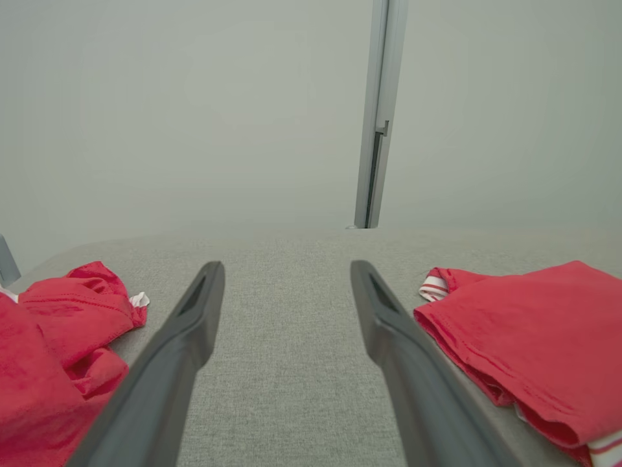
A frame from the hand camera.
[request] Pixel 240,53 and the folded garment at 566,336: distance? Use inches. No need to be exact.
[reply] About 29 inches apart.
[request] Depth of pixel 505,243 minus depth of the folded garment at 566,336? Use inches. No need to be exact.
[reply] by 9 inches
[request] Pixel 52,386 nearer to the lens than pixel 598,246? Yes or no?
[reply] yes
